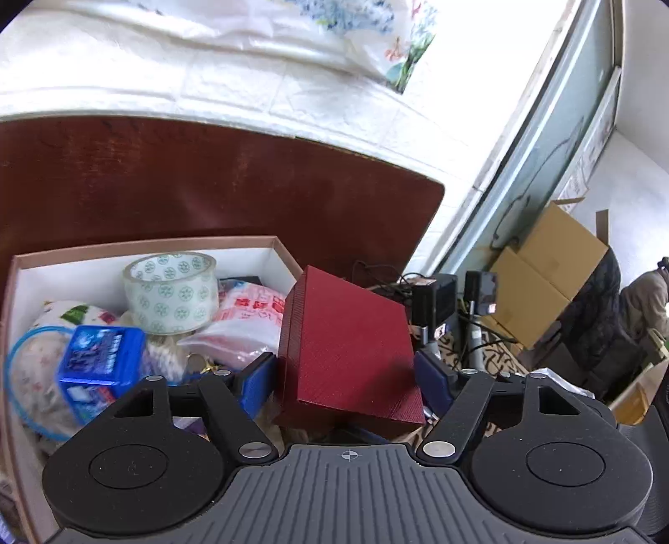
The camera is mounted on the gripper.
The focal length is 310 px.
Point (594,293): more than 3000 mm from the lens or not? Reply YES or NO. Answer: NO
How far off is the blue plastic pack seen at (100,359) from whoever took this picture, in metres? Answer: 0.139 m
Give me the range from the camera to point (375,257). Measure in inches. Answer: 21.7 in
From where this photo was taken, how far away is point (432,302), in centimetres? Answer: 37.1 cm
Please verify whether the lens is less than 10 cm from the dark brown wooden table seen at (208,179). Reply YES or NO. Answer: NO
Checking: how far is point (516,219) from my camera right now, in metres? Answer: 1.111 m
